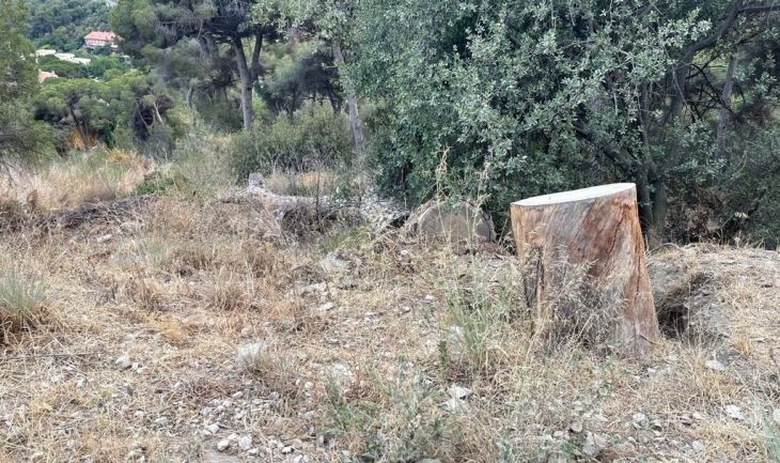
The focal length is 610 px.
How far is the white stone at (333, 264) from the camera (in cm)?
459.4
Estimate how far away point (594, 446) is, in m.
2.367
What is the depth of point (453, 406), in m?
2.567
